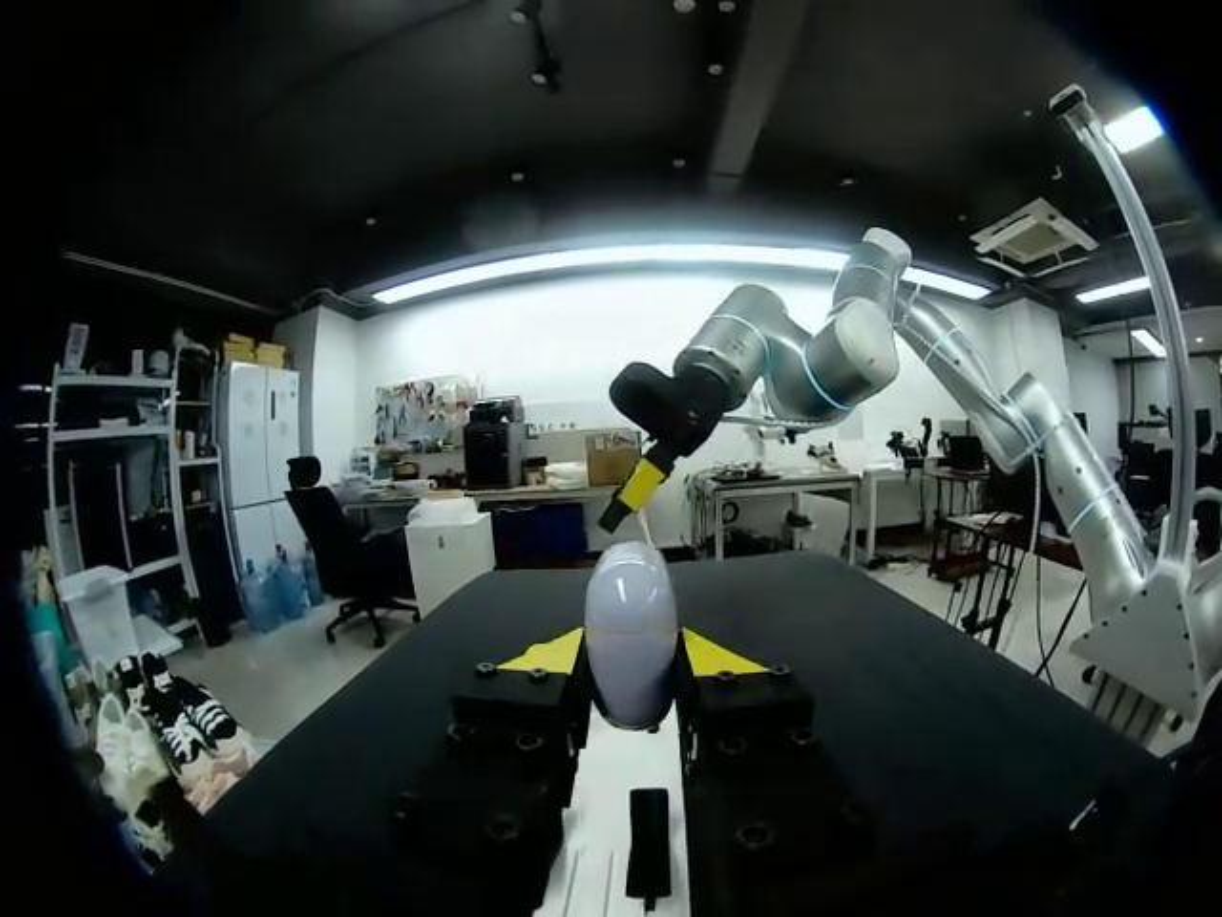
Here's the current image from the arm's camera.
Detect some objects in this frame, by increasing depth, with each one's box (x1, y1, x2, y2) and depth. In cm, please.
- black office chair: [286, 457, 420, 648], 191.6 cm
- blue water bottle: [302, 544, 327, 606], 222.2 cm
- white desk: [703, 472, 861, 564], 229.7 cm
- cardboard box: [586, 428, 640, 487], 256.6 cm
- black coffee machine: [464, 395, 525, 489], 269.7 cm

